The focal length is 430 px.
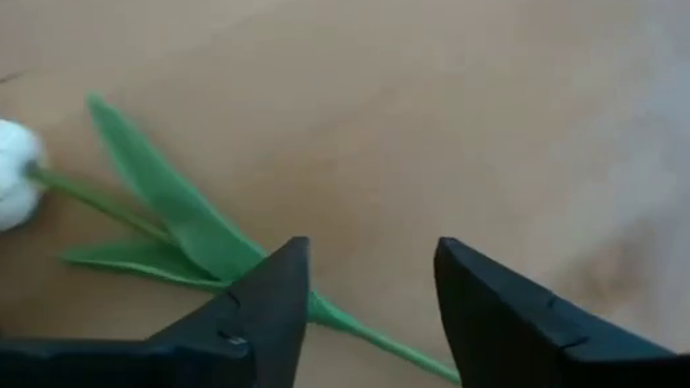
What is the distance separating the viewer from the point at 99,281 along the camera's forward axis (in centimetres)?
17.0

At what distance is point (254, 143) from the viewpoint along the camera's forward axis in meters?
0.17

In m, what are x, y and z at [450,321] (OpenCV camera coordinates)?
(0.020, 0.024, 0.082)

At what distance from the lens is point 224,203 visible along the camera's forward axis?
17.4 cm

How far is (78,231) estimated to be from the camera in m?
0.17

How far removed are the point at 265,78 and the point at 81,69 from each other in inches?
2.88

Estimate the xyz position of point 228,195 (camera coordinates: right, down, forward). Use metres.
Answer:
(-0.048, 0.001, 0.174)

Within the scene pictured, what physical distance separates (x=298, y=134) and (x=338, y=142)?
0.02 meters

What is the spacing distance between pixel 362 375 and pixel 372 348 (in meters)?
0.01

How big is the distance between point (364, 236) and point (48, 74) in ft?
0.47

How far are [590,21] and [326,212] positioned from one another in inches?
5.41

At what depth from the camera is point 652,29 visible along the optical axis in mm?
188

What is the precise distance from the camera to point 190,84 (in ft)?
0.55

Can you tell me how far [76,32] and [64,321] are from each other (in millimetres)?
117

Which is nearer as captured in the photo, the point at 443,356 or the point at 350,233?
the point at 443,356

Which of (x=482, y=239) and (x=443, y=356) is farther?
(x=482, y=239)

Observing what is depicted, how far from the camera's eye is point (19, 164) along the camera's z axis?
0.14m

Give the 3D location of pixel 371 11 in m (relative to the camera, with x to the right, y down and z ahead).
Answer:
(0.011, -0.075, 0.174)

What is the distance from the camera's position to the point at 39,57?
0.16m

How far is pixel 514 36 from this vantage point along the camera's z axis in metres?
0.18
